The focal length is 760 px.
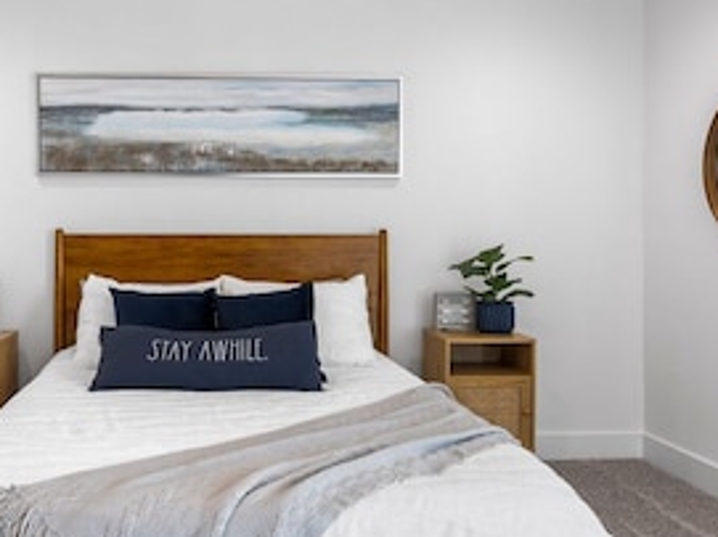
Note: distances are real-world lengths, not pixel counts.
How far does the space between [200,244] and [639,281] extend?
2.34 meters

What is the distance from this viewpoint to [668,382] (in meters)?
4.15

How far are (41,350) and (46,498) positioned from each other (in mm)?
2234

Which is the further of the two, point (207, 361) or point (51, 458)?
point (207, 361)

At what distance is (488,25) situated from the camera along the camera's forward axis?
410 centimetres

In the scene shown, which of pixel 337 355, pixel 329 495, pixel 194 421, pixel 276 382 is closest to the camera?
pixel 329 495

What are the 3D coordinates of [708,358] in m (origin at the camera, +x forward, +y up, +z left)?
(3.86, -0.40, -1.58)

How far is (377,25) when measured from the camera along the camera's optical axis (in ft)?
13.1

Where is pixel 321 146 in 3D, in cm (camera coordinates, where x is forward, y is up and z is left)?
(394, 64, 22)

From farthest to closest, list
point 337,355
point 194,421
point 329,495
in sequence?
1. point 337,355
2. point 194,421
3. point 329,495

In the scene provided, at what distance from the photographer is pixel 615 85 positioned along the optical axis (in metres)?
4.25

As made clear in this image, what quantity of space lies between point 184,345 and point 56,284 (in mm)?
1094

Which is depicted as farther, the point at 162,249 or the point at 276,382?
the point at 162,249

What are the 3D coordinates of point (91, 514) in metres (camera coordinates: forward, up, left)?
(1.66, -0.55, 0.61)

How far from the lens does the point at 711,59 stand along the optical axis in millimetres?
3754

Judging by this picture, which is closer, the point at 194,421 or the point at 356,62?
the point at 194,421

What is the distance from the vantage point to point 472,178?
4.12 meters

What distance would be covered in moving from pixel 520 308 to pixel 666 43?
1.52m

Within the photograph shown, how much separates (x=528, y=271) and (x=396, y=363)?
37.3 inches

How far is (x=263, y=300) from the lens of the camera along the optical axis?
3.38 metres

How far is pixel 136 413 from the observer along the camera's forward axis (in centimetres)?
247

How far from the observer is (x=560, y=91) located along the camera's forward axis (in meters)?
4.19

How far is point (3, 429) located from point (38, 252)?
168 cm
